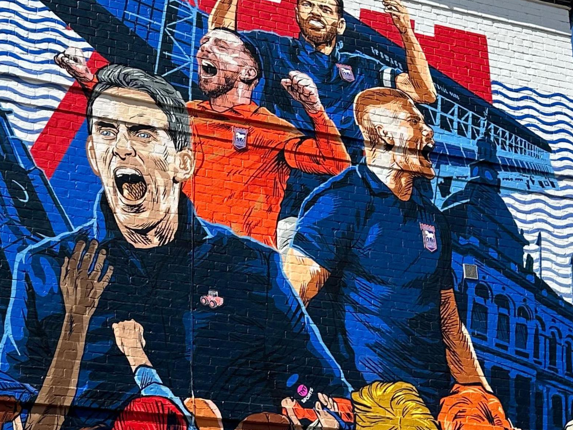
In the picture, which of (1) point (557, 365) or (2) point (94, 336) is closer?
(2) point (94, 336)

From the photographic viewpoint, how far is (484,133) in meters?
15.0

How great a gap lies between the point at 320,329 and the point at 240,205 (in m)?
1.69

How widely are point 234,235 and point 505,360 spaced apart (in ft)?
12.6

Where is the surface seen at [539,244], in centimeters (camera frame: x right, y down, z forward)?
(327, 39, 1492)

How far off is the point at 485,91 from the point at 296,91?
2906 millimetres

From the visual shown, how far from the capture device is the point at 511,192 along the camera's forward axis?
14913 mm

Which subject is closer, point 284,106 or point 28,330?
point 28,330

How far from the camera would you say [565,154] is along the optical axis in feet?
51.0

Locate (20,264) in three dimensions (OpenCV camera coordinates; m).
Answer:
(-2.75, 0.51, 11.44)

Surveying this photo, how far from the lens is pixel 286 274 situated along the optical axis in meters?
12.9

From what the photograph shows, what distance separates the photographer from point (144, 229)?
40.0 ft

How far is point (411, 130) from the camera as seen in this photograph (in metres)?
14.4

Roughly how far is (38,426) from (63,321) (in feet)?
3.69

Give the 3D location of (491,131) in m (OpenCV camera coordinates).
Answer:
(2.69, -1.10, 15.05)

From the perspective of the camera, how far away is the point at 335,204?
44.3 feet

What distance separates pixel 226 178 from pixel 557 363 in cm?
495

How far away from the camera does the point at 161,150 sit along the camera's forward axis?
12.6 metres

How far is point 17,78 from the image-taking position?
12006 millimetres

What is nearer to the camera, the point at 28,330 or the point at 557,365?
the point at 28,330

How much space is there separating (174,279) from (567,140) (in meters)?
6.33
